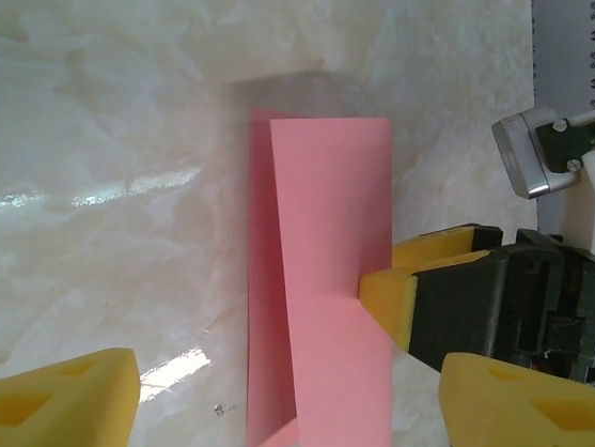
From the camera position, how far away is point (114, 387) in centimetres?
8.2

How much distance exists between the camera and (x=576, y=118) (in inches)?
6.78

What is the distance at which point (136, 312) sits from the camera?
0.176m

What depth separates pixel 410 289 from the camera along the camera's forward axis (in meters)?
0.173

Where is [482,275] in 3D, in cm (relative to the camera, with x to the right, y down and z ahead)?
(7.2, 2.0, 16.4)

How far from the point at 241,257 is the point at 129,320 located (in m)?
0.062

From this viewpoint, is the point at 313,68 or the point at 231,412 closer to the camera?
the point at 231,412

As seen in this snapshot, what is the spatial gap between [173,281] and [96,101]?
8.2cm

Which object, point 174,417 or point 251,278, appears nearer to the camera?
point 174,417

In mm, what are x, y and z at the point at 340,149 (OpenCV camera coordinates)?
(22, -38, 214)

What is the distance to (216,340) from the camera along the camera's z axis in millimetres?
206

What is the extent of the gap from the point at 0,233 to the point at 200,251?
80 millimetres

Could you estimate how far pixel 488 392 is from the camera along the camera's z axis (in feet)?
0.244

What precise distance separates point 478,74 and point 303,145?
10.88 inches

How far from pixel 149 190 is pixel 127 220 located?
1.5 cm

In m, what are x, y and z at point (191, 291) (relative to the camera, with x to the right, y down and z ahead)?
(-0.049, 0.031, 0.194)

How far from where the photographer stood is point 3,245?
0.461ft

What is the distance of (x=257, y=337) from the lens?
0.225m

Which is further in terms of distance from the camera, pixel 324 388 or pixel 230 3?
pixel 324 388

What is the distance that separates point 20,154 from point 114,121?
3.6 cm

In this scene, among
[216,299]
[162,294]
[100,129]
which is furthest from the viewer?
[216,299]

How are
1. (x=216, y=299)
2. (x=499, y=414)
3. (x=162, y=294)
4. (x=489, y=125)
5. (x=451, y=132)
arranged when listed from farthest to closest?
(x=489, y=125) > (x=451, y=132) > (x=216, y=299) > (x=162, y=294) > (x=499, y=414)

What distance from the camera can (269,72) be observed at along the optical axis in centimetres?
21.8
